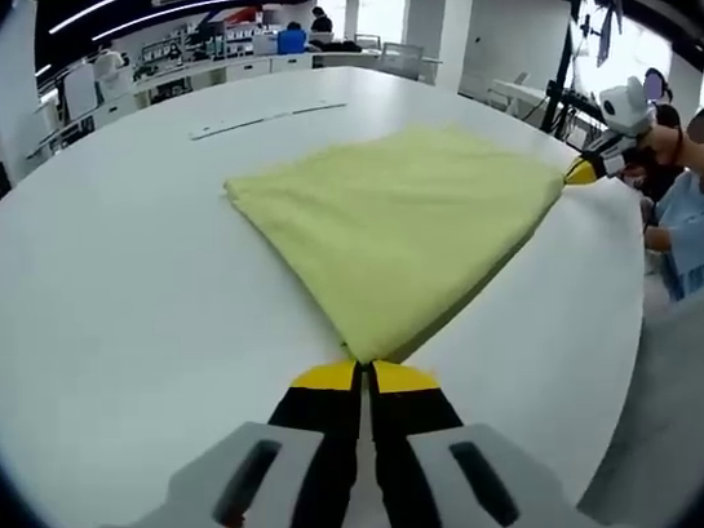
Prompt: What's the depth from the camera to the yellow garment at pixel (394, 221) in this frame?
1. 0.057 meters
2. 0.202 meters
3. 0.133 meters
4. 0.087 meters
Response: 2

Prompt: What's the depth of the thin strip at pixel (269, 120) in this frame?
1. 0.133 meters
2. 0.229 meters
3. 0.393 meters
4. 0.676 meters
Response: 3

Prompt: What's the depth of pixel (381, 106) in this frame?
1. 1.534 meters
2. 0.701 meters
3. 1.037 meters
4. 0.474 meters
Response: 4

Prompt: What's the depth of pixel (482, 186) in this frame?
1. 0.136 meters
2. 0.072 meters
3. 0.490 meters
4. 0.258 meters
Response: 4

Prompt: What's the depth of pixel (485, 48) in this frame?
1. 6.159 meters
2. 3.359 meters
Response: 2

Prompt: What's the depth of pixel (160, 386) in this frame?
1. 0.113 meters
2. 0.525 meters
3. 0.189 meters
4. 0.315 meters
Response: 1

